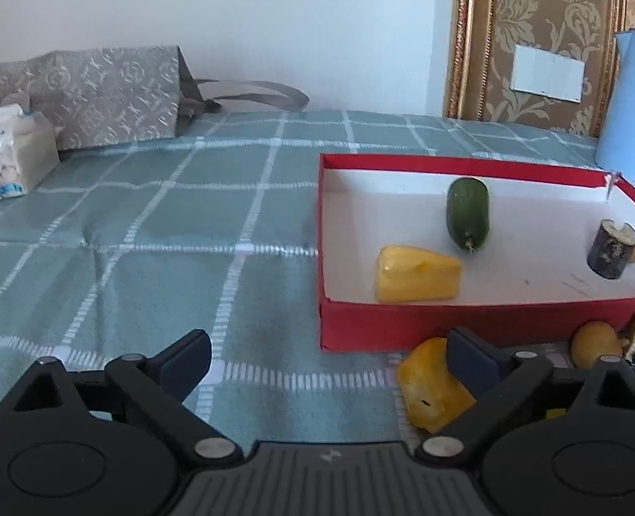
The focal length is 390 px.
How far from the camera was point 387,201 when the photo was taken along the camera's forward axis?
31.7cm

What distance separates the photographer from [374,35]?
65.0 centimetres

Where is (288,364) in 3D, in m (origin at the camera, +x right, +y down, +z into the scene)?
(-0.014, 0.051, 0.182)

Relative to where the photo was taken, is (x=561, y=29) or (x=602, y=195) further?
(x=561, y=29)

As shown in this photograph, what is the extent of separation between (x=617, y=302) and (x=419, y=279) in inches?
4.56

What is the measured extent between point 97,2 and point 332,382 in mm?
832

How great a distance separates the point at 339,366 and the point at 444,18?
66.2 centimetres

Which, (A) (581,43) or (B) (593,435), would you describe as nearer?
(B) (593,435)

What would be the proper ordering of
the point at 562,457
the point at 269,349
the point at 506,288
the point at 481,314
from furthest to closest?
the point at 506,288, the point at 269,349, the point at 481,314, the point at 562,457

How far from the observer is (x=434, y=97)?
26.63 inches

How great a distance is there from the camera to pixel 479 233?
0.794 ft

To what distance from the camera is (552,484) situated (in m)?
0.046

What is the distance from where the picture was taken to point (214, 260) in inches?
9.83

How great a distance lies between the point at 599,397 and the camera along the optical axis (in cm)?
6.8

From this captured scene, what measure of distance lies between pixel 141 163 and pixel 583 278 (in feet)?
1.423

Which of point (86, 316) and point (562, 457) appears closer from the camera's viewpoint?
point (562, 457)

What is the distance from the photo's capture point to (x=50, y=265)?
0.774 ft

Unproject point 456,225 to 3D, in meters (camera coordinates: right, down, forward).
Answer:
(0.091, -0.021, 0.244)

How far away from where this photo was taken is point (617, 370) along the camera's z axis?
0.073 metres

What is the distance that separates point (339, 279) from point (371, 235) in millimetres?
57

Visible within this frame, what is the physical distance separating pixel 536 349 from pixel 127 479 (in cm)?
19.9

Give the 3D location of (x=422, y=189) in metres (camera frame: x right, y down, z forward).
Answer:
(0.092, -0.059, 0.329)

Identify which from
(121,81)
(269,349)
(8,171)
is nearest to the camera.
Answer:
(269,349)
